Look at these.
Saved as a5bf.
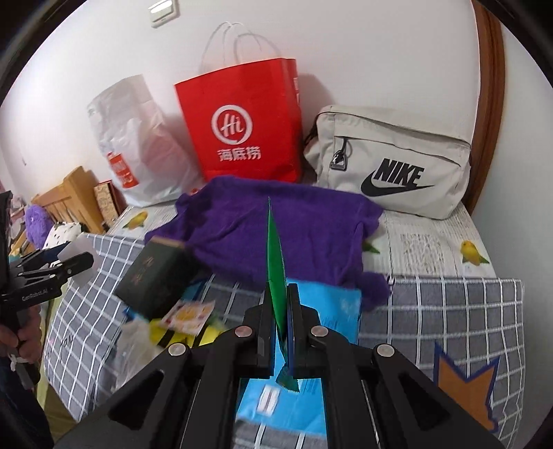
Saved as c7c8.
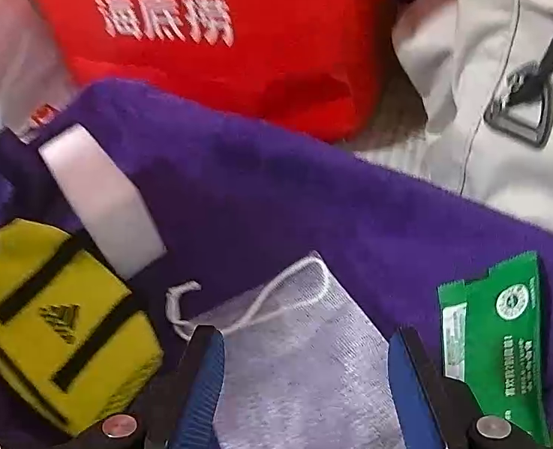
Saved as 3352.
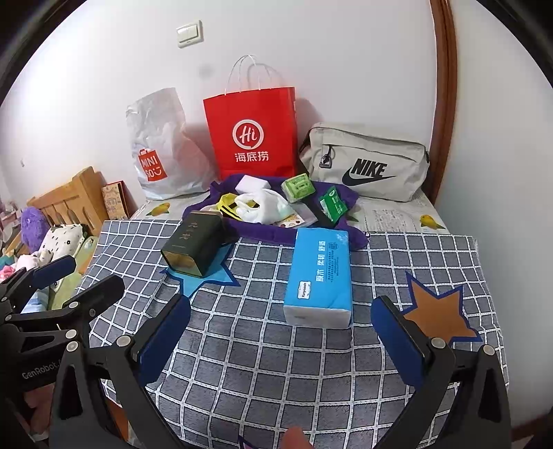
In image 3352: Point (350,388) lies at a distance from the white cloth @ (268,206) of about 353 mm.
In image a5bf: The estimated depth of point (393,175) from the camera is 328 mm.
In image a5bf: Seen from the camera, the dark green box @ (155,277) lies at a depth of 246 mm.
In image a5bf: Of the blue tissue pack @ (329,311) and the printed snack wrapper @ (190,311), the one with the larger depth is the printed snack wrapper.
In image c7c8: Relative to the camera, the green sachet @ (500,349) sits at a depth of 179 mm.
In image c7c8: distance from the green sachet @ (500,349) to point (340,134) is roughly 155 mm
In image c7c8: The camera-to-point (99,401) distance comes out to 182 mm.
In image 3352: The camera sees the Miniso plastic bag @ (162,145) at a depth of 459 mm.
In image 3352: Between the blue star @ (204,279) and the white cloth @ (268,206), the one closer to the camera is the blue star.
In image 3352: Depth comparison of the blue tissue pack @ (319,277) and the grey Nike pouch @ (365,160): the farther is the grey Nike pouch.
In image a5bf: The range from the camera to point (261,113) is 340 mm.
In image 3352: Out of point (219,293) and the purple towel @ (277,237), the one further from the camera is the purple towel @ (277,237).
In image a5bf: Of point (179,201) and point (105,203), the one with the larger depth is point (105,203).
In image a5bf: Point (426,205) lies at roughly 332 mm from the camera.
